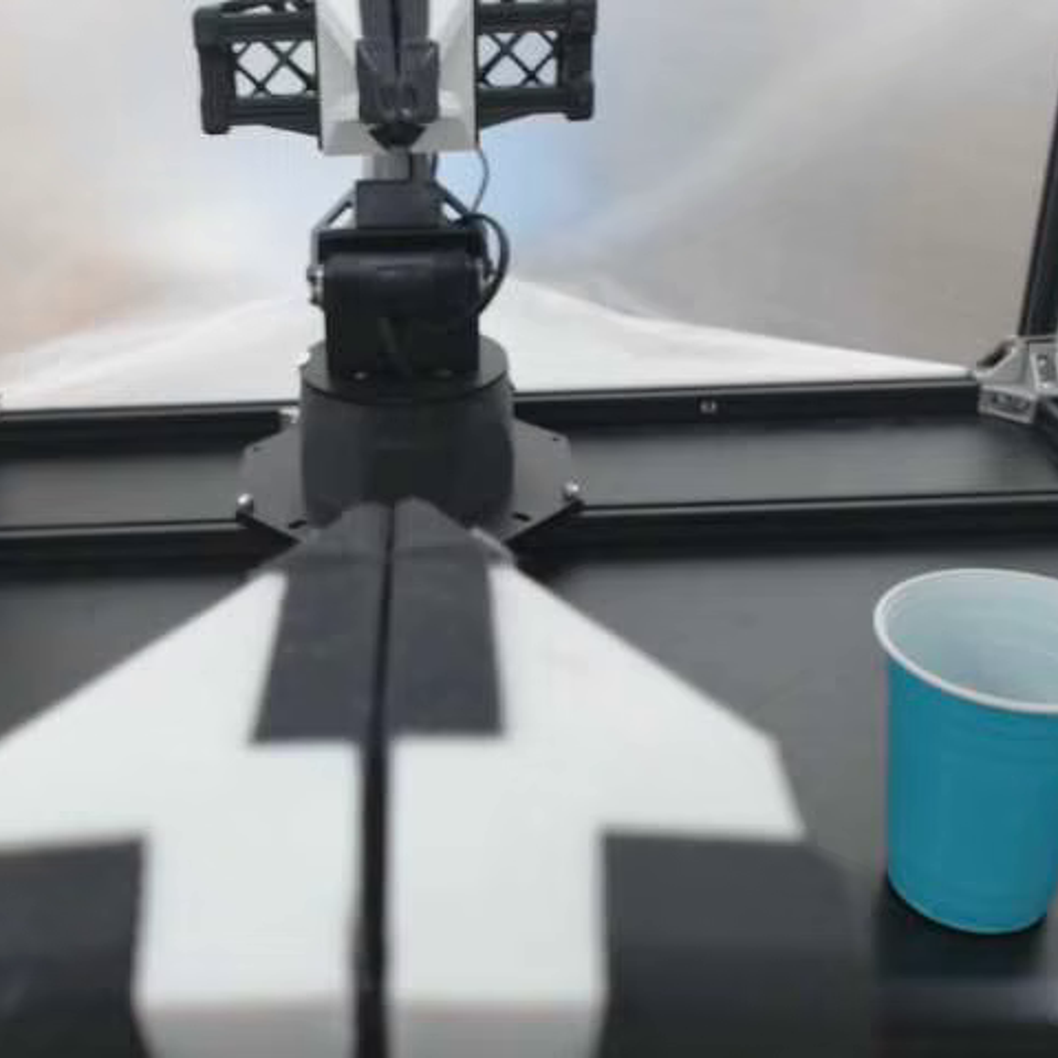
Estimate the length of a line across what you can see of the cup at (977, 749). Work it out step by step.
Actual span ≈ 14.0 cm
Endpoints: (977, 569), (977, 933)
Span in the image = 933 - 569 = 364 px
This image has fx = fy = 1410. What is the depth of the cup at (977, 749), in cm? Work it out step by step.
Depth = focal length * actual span / span in the image = 1410 * 14.0 / 364 = 54.2 cm
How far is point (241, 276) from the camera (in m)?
1.001
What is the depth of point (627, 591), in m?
0.785
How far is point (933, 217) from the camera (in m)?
0.997
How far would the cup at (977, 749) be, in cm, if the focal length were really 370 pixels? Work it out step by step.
Depth = focal length * actual span / span in the image = 370 * 14.0 / 364 = 14.2 cm
